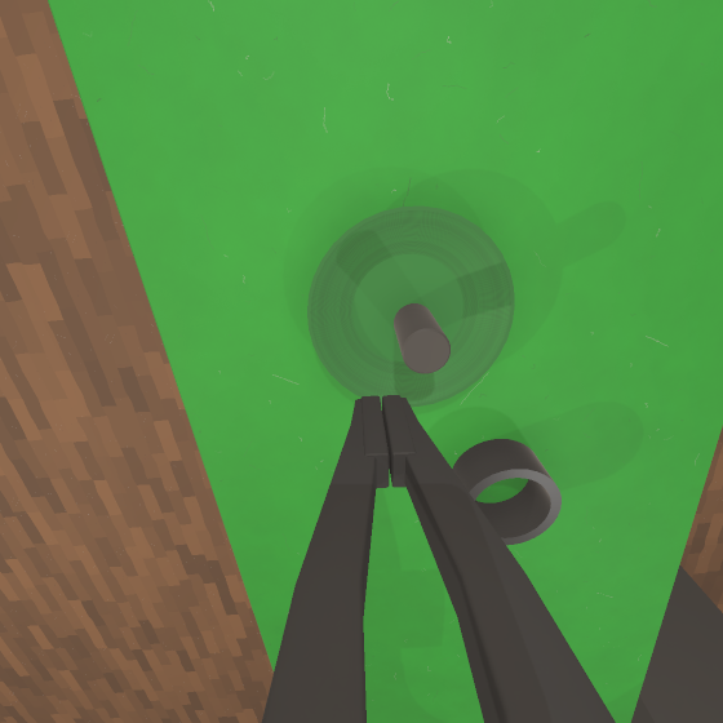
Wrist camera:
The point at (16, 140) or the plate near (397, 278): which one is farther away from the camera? point at (16, 140)
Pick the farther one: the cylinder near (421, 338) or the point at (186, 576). point at (186, 576)
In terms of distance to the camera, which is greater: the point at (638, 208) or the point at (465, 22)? point at (638, 208)
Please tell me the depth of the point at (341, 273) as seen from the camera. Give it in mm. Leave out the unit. 311
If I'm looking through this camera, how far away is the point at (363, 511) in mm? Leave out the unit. 97
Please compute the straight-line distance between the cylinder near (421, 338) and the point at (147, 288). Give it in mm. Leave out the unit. 240
